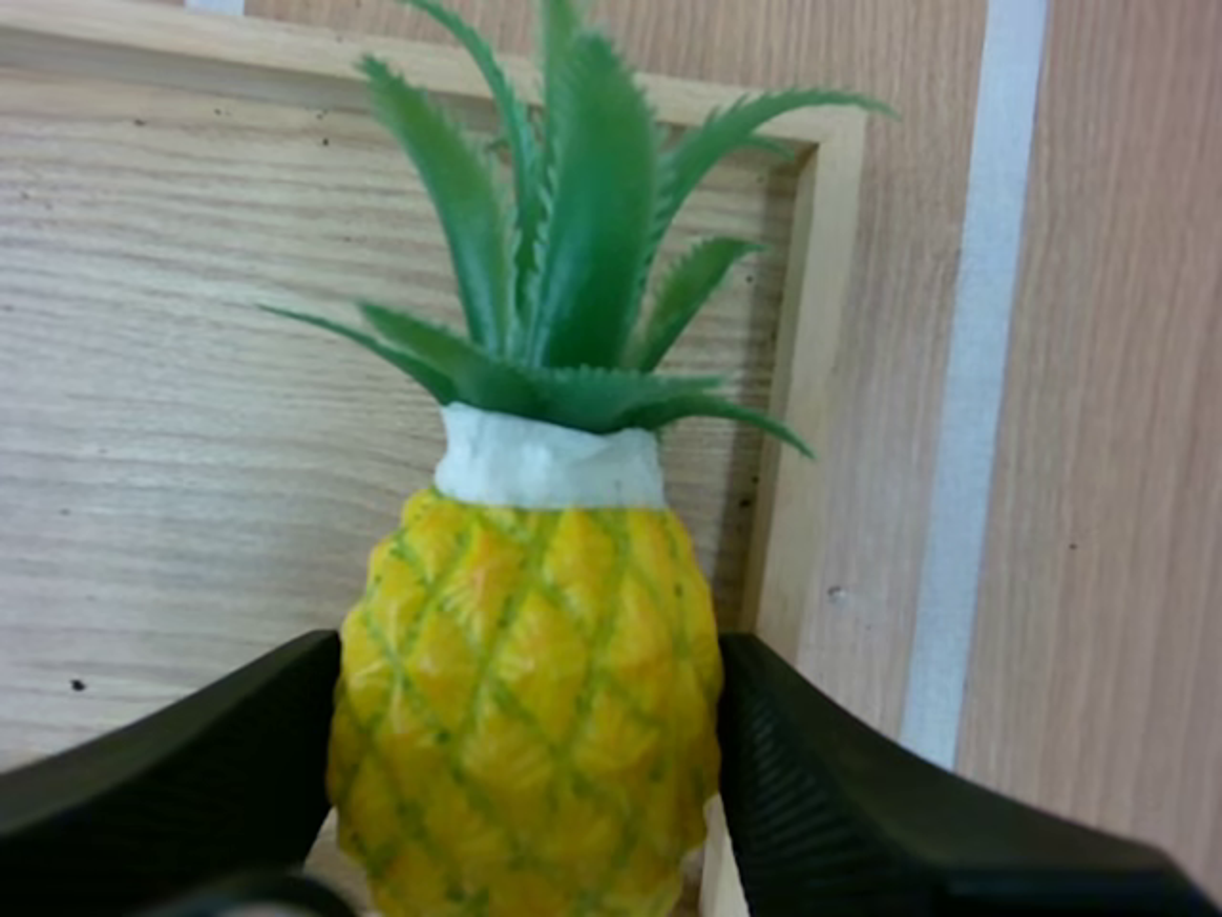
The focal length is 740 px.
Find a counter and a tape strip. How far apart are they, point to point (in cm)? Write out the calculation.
Counter: pixel (1117, 478), depth ≈ 15.1 cm
Tape strip: pixel (978, 383), depth ≈ 15.0 cm
Gap in the image plane ≈ 3.5 cm
Depth gap = 15.1 - 15.0 = 0.1 cm
Total distance = sqrt(gap in the image plane^2 + depth gap^2) = sqrt(3.5^2 + 0.1^2) = 3.5 cm
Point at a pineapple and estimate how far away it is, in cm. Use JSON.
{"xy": [526, 669], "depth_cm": 8.5}
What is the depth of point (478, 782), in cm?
8.4
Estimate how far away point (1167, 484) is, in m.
0.151
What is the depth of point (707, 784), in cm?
10.1
